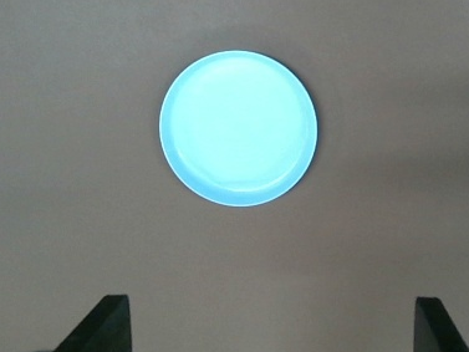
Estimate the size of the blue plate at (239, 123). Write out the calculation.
Real size ≈ 18.7 cm
Edge pixels: (159, 128), (316, 128)
Apparent size = 316 - 159 = 157 px
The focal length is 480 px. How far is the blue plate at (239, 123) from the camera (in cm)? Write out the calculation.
Depth = focal length · real size / apparent size = 480 · 18.7 / 157 = 57.2 cm
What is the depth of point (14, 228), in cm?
62.3
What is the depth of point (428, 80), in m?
0.569
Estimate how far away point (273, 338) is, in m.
0.644
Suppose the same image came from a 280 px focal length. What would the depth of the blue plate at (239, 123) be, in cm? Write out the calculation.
Depth = focal length · real size / apparent size = 280 · 18.7 / 157 = 33.4 cm
